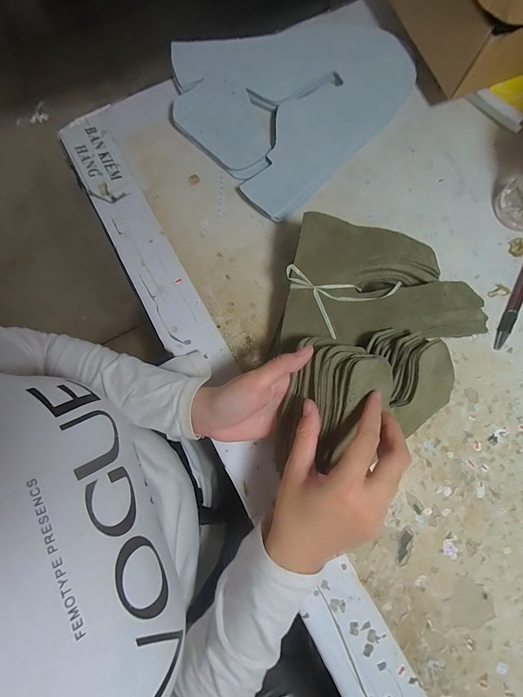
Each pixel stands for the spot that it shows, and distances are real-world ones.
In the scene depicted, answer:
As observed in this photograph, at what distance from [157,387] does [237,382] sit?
0.277ft

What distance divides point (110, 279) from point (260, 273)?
1272 mm

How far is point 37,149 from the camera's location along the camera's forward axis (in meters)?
1.533

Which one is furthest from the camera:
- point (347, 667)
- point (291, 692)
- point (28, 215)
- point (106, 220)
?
point (28, 215)

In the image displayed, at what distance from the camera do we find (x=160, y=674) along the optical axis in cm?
18.4

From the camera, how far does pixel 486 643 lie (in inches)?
11.51

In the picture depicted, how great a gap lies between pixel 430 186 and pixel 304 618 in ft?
1.561

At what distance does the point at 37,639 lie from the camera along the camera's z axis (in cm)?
15.0

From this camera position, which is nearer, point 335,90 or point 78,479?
point 78,479

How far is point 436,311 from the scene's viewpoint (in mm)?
315

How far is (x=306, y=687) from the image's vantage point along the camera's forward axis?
44.4cm

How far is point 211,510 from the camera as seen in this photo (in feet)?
1.264

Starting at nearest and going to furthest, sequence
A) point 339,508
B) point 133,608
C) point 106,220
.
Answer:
1. point 133,608
2. point 339,508
3. point 106,220

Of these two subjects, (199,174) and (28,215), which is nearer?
(199,174)

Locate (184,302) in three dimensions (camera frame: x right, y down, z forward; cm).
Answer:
(-8.4, -5.0, 36.5)

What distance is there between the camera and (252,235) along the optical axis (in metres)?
0.386

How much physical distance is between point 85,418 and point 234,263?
0.229 m

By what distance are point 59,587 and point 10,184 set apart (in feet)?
6.028

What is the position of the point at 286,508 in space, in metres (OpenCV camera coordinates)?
(0.019, 0.119, 0.244)

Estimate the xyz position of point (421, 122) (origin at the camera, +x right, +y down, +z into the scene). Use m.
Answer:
(0.198, -0.279, 0.418)

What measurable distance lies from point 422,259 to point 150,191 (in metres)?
0.313

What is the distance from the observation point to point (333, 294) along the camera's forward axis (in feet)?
1.037

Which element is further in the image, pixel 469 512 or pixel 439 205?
pixel 439 205
